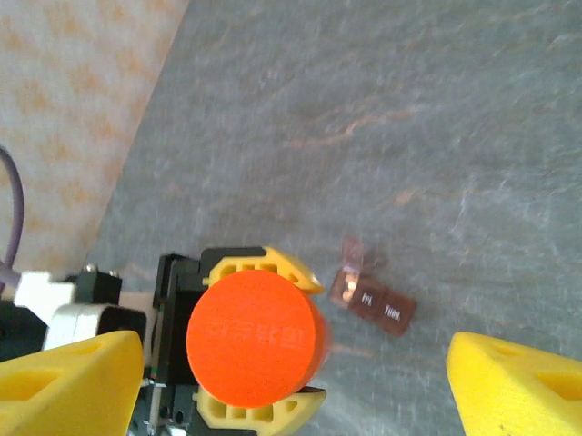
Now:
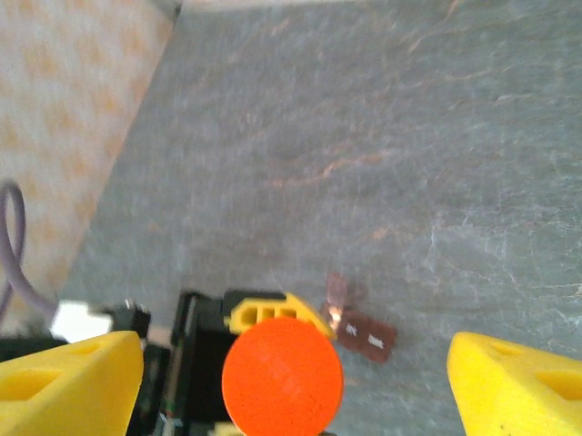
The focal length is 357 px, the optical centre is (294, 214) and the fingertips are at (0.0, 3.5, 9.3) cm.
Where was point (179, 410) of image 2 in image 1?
[163, 373]
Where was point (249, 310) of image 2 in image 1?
[228, 268]
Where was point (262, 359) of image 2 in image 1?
[227, 318]
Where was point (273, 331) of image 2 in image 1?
[239, 286]
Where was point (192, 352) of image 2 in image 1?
[172, 315]
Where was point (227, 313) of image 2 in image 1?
[206, 273]
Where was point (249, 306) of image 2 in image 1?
[228, 264]
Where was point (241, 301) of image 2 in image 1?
[220, 259]
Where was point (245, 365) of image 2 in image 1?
[207, 324]
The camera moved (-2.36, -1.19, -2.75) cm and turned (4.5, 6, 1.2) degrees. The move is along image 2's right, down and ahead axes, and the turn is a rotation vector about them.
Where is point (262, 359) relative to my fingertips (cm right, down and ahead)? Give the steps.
Same point in image 1: (227, 318)
Lens distortion: small
With the camera's turn undone = (227, 318) rotated by (-4.5, -6, -1.2) degrees = (188, 354)
Shift in x = 188 - 262 = -74 px
Pixels from centre = 188 - 294 = -106 px
Depth = (focal length × move right - pixels from centre × move ahead) / shift = (357 × (-2.36) - (-106) × (-2.75)) / (-74) = (-842.52 - 291.5) / (-74) = -1134.02 / (-74) = 15.3 cm
Right of the camera = (x - centre x) × depth / focal length = (262 - 294) × 15.3 / 357 = -1.4 cm
Down from the camera = (y - centre y) × depth / focal length = (359 - 214) × 15.3 / 357 = 6.2 cm
Offset = (right, down, depth) - fingertips = (-1.4, 6.2, 15.3) - (0.0, 3.5, 9.3) = (-1.4, 2.7, 6.0) cm
If I closed now, would that point be between the fingertips? no
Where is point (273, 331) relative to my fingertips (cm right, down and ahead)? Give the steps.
Same point in image 1: (239, 286)
Lens distortion: small
With the camera's turn undone = (239, 286) rotated by (-4.5, -6, -1.2) degrees = (200, 319)
Shift in x = 200 - 273 = -73 px
Pixels from centre = 200 - 294 = -94 px
Depth = (focal length × move right - pixels from centre × move ahead) / shift = (357 × (-2.36) - (-94) × (-2.75)) / (-73) = (-842.52 - 258.5) / (-73) = -1101.02 / (-73) = 15.1 cm
Right of the camera = (x - centre x) × depth / focal length = (273 - 294) × 15.1 / 357 = -0.9 cm
Down from the camera = (y - centre y) × depth / focal length = (331 - 214) × 15.1 / 357 = 4.9 cm
Offset = (right, down, depth) - fingertips = (-0.9, 4.9, 15.1) - (0.0, 3.5, 9.3) = (-0.9, 1.4, 5.8) cm
If I closed now, would that point be between the fingertips? no
